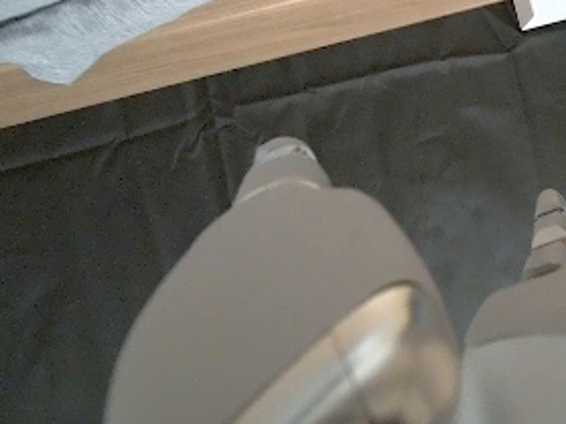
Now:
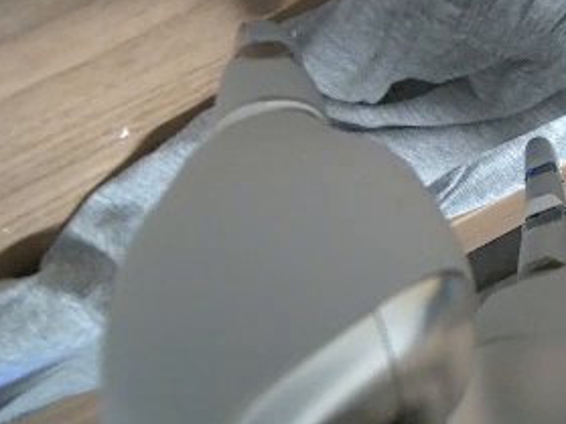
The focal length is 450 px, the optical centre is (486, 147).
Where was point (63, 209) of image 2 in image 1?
out of view
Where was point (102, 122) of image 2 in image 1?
out of view
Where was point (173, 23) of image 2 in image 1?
out of view
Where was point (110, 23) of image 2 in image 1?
out of view
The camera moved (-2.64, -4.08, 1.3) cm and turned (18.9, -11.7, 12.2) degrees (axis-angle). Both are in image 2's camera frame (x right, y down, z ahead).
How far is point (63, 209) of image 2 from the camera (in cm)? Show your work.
Same point in image 1: out of view, so can't triangulate
Depth by eye ≈ 18.8 cm
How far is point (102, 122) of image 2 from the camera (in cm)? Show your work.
Same point in image 1: out of view, so can't triangulate
Depth by eye ≈ 16.0 cm
